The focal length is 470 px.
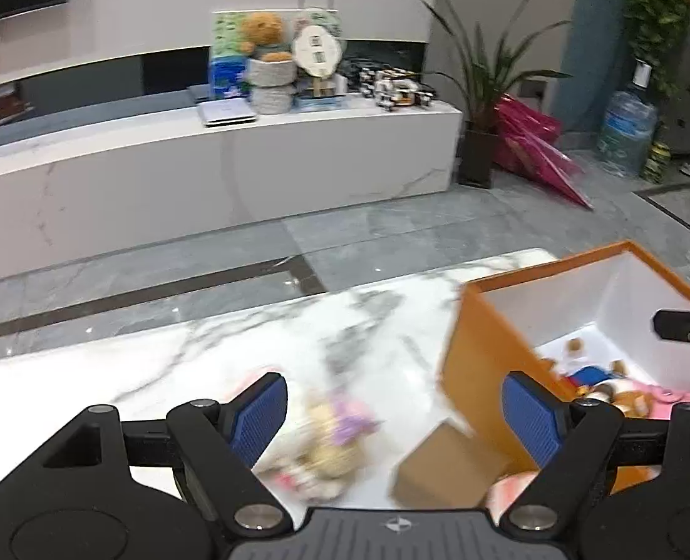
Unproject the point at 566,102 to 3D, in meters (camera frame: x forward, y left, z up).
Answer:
(1.949, -1.046, 0.856)

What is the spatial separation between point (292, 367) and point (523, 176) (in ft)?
5.31

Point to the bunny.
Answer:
(320, 437)

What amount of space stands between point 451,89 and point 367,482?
1.62 m

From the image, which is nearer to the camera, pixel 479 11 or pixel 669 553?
pixel 669 553

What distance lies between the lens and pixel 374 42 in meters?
1.46

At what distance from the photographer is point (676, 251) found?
140.3 centimetres

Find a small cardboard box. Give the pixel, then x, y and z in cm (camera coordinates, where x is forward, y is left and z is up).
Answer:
(449,467), at (28.2, -6.5, -12.3)

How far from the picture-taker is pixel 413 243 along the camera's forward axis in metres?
1.33

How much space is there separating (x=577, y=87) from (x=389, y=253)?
4.766 feet

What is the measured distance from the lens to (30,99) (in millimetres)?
1121

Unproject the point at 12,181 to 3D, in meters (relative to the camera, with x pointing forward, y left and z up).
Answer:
(0.969, 0.873, 0.244)

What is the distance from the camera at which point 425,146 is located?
4.796ft

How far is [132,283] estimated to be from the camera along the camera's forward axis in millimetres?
1128

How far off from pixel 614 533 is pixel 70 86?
1558mm

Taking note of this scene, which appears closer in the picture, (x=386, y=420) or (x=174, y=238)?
(x=386, y=420)

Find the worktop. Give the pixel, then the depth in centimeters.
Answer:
(157, 352), 41.3 centimeters

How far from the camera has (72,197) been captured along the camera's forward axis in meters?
1.08

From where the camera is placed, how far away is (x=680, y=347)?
0.36 m

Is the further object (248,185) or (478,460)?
(248,185)
